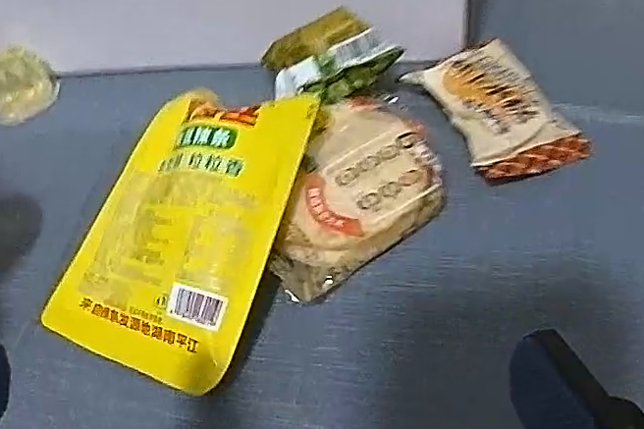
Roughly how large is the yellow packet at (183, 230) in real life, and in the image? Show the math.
True size ≈ 10.8 cm
Opposite edges: (124, 364), (238, 110)
Apparent size = sqrt((238 - 124)^2 + (364 - 110)^2) = 278 px
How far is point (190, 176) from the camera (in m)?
0.235
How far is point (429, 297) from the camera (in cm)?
20.8
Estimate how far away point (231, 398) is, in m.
0.196
